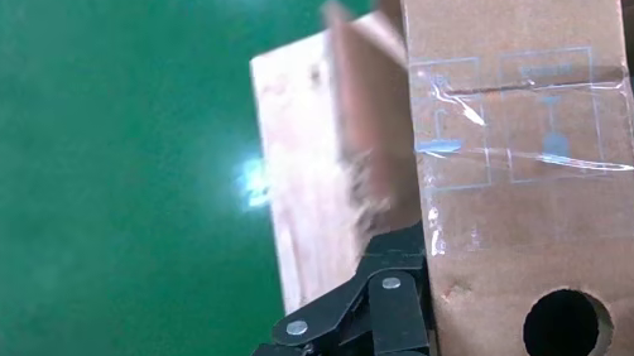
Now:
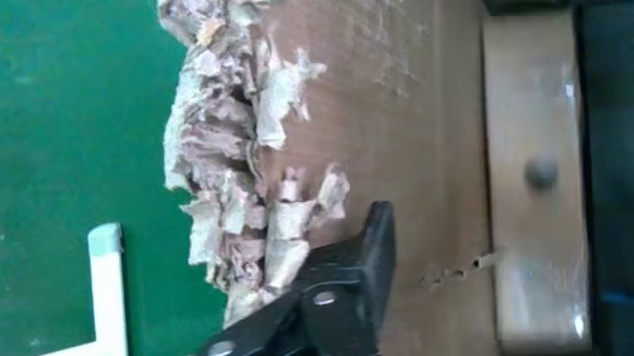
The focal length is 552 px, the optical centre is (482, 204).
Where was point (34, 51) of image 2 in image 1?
[186, 273]
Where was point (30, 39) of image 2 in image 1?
[184, 266]
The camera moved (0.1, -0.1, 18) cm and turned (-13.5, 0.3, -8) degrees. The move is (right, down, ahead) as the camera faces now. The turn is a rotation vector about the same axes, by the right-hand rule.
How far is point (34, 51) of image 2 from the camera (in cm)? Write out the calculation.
Match in image 1: (186, 273)
Lens distortion: small
With the camera's turn undone = (186, 273) rotated by (13.5, -0.3, 8) degrees = (182, 100)
Disparity in x = 182 - 34 = 148 px
Pixels from centre = 182 - 482 = -300 px
Depth = (focal length * move right - pixels from centre * move ahead) / disparity = (552 * 0.1 - (-300) * 18) / 148 = (55.2 - (-5400)) / 148 = 5455.2 / 148 = 36.9 cm
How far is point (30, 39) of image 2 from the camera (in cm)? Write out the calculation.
Match in image 1: (184, 266)
Lens distortion: small
With the camera's turn undone = (184, 266) rotated by (13.5, -0.3, 8) degrees = (181, 93)
Disparity in x = 181 - 30 = 151 px
Pixels from centre = 181 - 482 = -301 px
Depth = (focal length * move right - pixels from centre * move ahead) / disparity = (552 * 0.1 - (-301) * 18) / 151 = (55.2 - (-5418)) / 151 = 5473.2 / 151 = 36.2 cm
